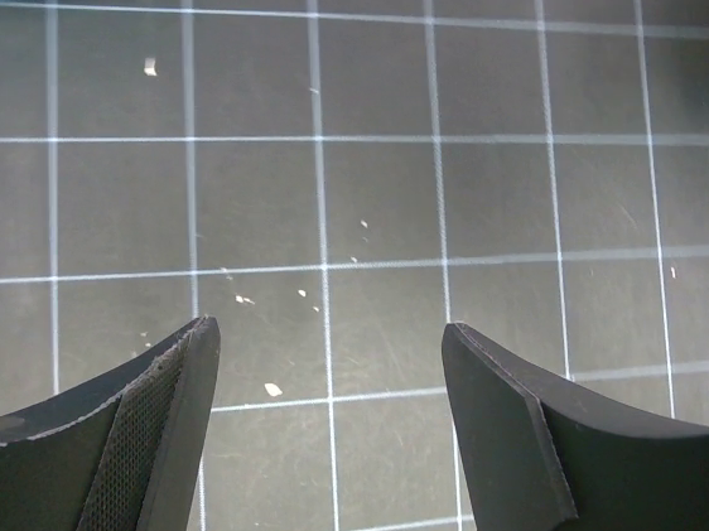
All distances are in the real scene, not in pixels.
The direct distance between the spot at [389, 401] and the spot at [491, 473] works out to 31.3 centimeters.
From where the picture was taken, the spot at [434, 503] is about 41.2 centimeters away.
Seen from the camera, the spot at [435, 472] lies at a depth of 41.4 centimeters.
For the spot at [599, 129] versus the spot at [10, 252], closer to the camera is the spot at [10, 252].
